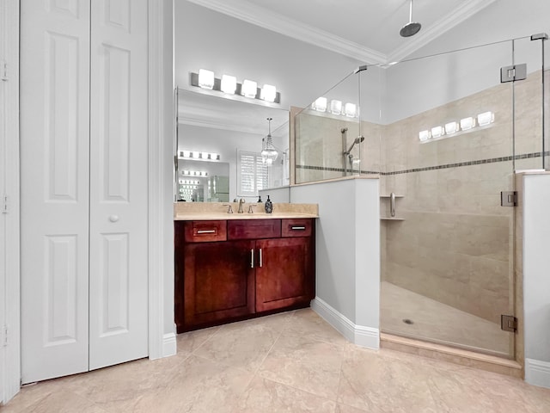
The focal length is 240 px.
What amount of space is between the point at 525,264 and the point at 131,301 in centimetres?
230

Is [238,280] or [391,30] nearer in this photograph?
[238,280]

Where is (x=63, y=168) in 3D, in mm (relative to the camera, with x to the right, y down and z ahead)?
(-1151, -208, 1294)

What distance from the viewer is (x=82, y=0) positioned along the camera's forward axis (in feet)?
4.30

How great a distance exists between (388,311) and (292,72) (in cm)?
259

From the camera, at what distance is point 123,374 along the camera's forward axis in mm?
1338

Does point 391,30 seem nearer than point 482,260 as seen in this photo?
No

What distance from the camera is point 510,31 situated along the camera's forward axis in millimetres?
2074

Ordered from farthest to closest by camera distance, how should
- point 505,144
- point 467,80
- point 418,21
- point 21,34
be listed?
point 418,21 > point 467,80 > point 505,144 > point 21,34

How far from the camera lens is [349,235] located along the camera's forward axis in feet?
5.86

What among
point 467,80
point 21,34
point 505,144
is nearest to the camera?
point 21,34

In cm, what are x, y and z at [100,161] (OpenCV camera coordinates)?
(-100, -26, 137)

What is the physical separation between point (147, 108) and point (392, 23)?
277 cm

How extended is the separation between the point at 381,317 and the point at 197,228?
4.80 ft

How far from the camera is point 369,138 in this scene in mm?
2510

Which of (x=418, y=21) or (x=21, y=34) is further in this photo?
(x=418, y=21)

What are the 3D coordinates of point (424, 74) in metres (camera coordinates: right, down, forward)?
(1.47, -1.30, 2.34)

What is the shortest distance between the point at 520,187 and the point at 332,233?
46.5 inches

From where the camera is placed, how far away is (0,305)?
1122mm

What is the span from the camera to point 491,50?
5.86 ft

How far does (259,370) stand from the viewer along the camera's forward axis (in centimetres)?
138

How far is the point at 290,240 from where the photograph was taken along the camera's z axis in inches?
82.7

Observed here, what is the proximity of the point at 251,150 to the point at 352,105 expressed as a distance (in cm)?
112
